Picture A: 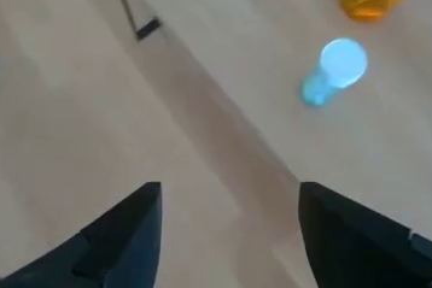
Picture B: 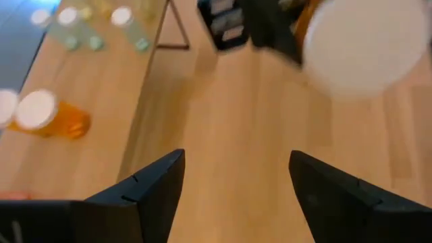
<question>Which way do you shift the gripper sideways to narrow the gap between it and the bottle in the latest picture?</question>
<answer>left</answer>
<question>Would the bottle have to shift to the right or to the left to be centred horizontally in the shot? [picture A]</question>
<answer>left</answer>
